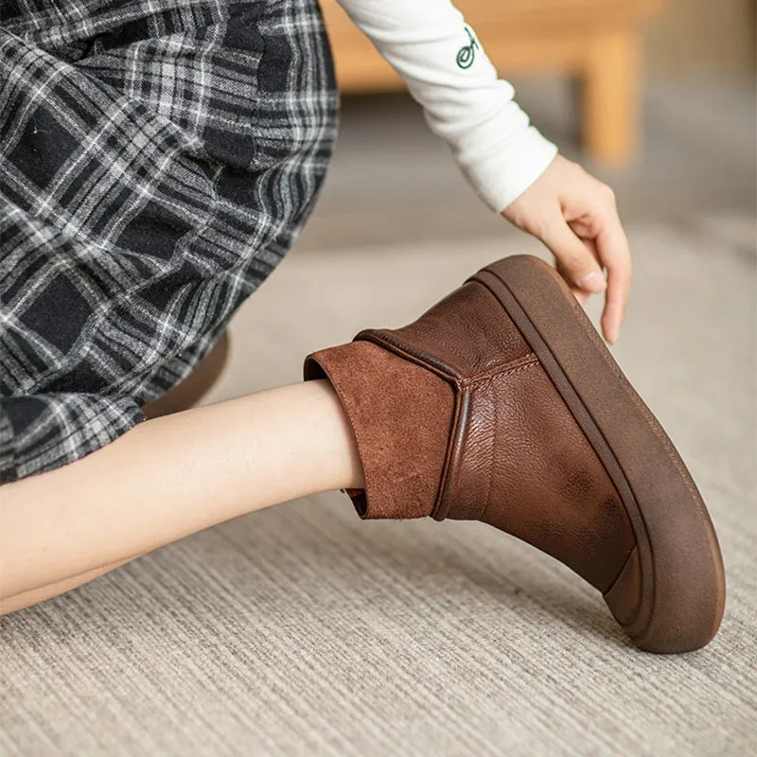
> Judging by the image, how wide do you think the brown leather ankle boot at [532, 446] is?
A) 6.1 cm B) 12.1 cm C) 24.2 cm
B
> Judging by the image, how wide do you think the wooden furniture leg at [612, 96] is?
A) 3.2 cm B) 6.9 cm C) 1.4 cm D) 0.7 cm
B
> Please give distance of the cuff of white sleeve at [512, 170] from the brown leather ankle boot at [532, 446].
A) 18.5 cm B) 8.7 cm
A
> quick check: the brown leather ankle boot at [532, 446] or the wooden furniture leg at [612, 96] closer to cam?
A) the wooden furniture leg B) the brown leather ankle boot
B
> If you measured the longest edge of the wooden furniture leg at [612, 96] and of the brown leather ankle boot at [532, 446], which would be greater?
A) the wooden furniture leg B) the brown leather ankle boot
B
> Tell me the distance from the viewpoint to the cuff of white sleeve.
A) 102.0 cm B) 52.2 cm
A
> dist the brown suede panel on boot at [390, 425] to the wooden furniture leg at [612, 96]?
A) 70.5 cm B) 226.1 cm C) 126.3 cm D) 39.4 cm
C
> What's the distance from my viewpoint to the brown suede panel on boot at [390, 425]?
A) 252.3 cm B) 91.8 cm C) 152.2 cm
B
